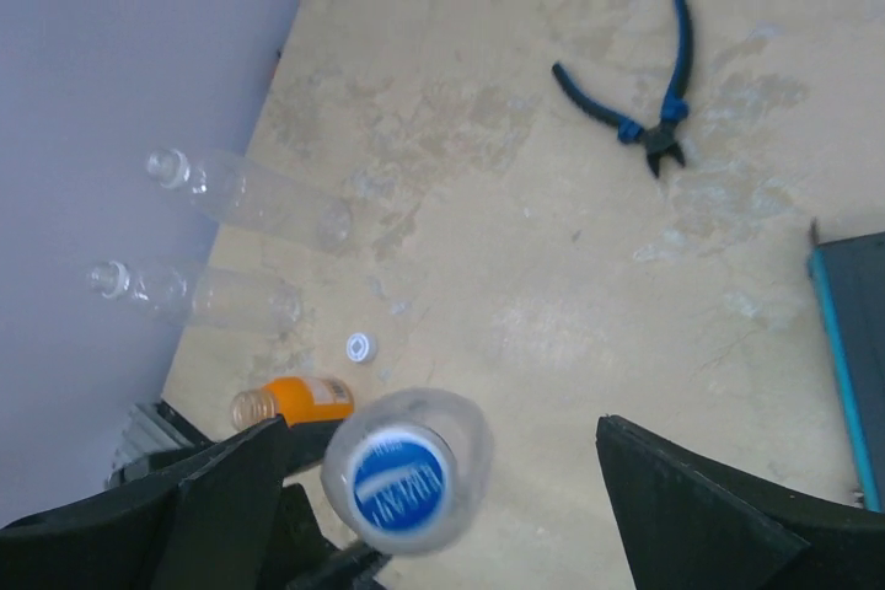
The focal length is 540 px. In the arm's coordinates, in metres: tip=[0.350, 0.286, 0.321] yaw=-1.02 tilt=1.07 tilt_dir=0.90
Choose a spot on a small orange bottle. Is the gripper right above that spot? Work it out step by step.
Small orange bottle: pixel (301, 398)
Where the gripper would land: (442, 432)
Error right in the image ~ -0.298 m
Error up in the image ~ 0.028 m
Image right, in the arm's axes = (cos(yaw), sin(yaw)) = (cos(-1.02), sin(-1.02)) = (0.523, -0.852)
Image up, in the arm's axes = (-sin(yaw), cos(yaw)) = (0.852, 0.523)
Move = error right * image right + error up * image up = -0.298 * (0.523, -0.852) + 0.028 * (0.852, 0.523) = (-0.132, 0.269) m
New position = tip + move = (0.350, 0.286) + (-0.132, 0.269) = (0.218, 0.555) m
Length of the move = sqrt((-0.132)**2 + 0.269**2) = 0.300 m
Lined up (within 0.02 m)? 0.300 >= 0.02, so no
